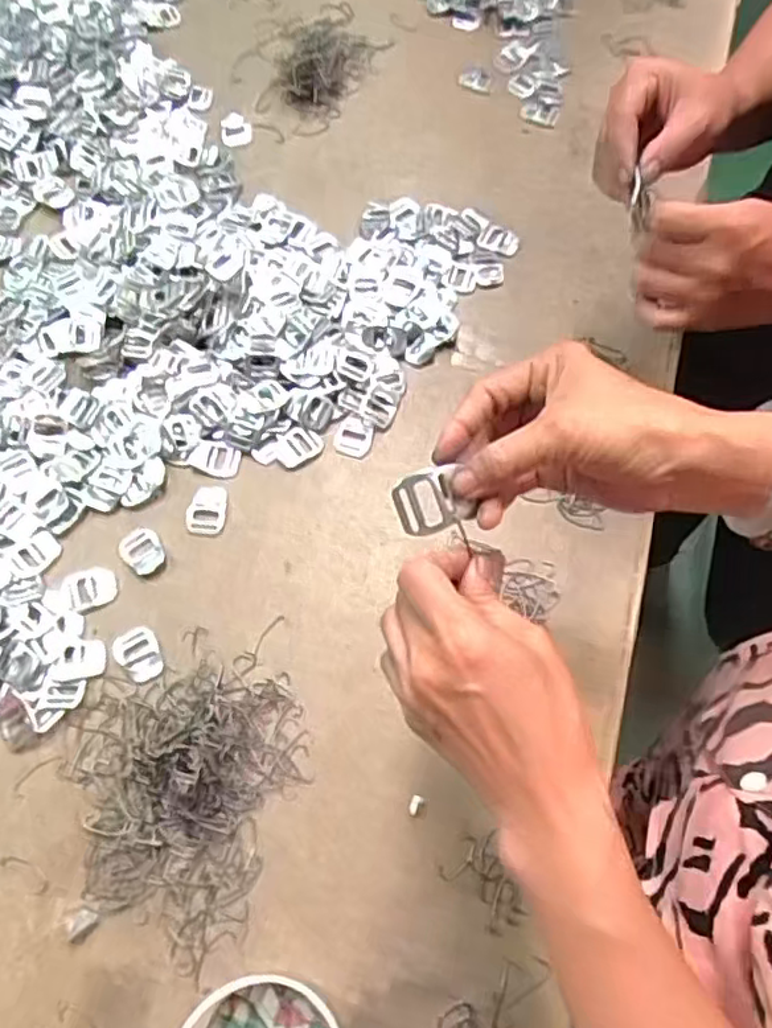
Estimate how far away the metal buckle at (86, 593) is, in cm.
56.7
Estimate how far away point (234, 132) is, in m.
0.744
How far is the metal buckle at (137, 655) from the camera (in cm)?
54.7
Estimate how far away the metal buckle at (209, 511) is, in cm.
59.3
